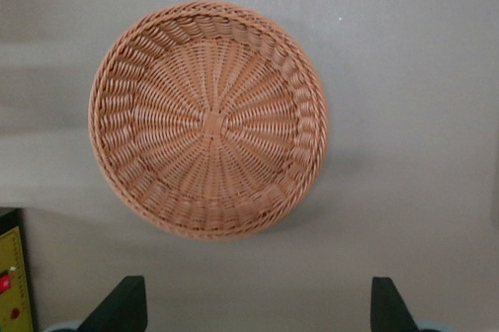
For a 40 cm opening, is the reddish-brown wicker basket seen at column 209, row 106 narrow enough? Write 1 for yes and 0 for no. 1
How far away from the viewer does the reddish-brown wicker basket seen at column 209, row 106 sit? 507 mm
